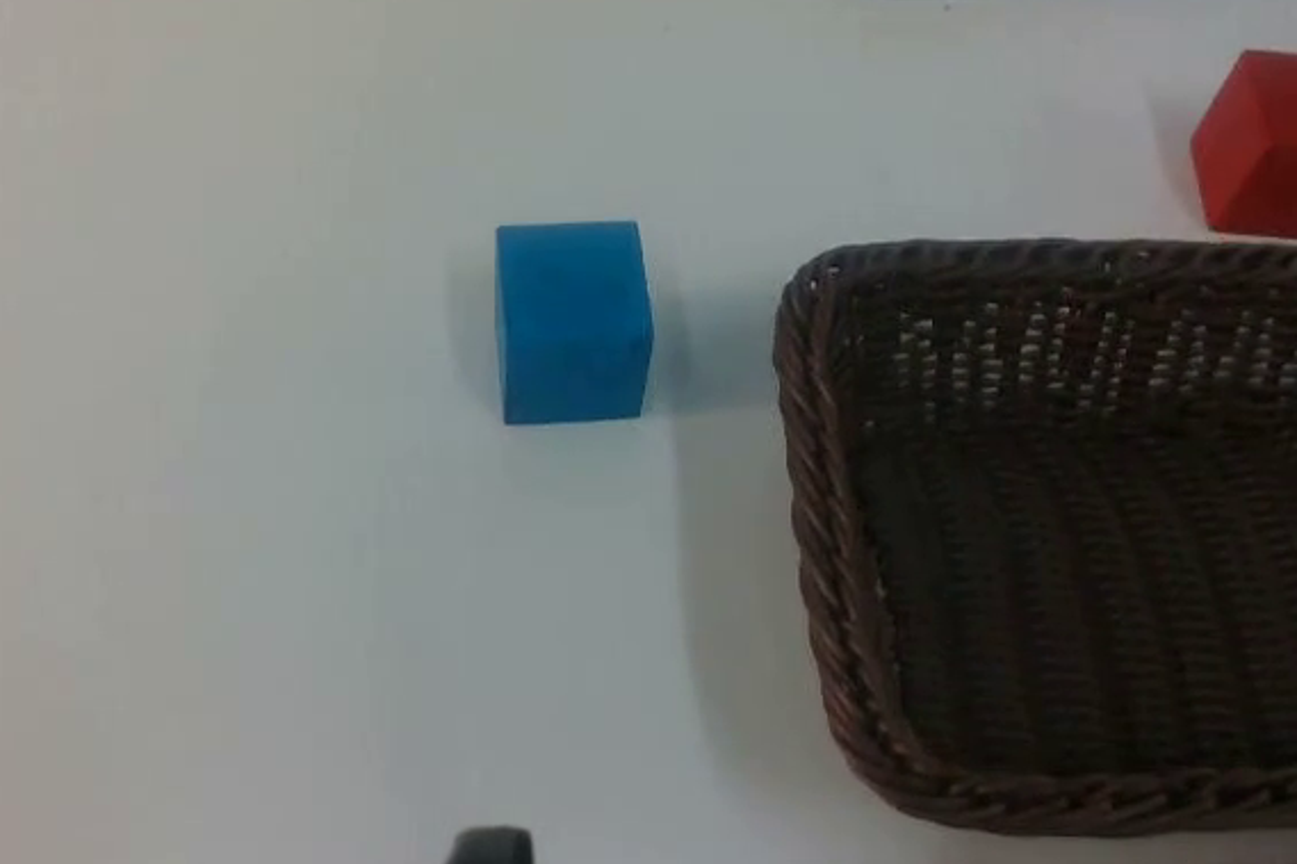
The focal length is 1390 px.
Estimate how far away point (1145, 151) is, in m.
0.574
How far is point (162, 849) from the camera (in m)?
0.412
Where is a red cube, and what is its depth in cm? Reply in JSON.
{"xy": [1243, 147], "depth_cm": 53.2}
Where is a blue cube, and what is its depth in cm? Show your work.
Position in the image: (575, 320)
Edges: (570, 223), (577, 419)
Apparent size = √((577 − 570)² + (419 − 223)²) = 196 px
Real size ≈ 6.6 cm
Distance = focal length × real size / apparent size = 1390 × 6.6 / 196 = 46.8 cm
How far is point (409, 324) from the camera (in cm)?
51.0
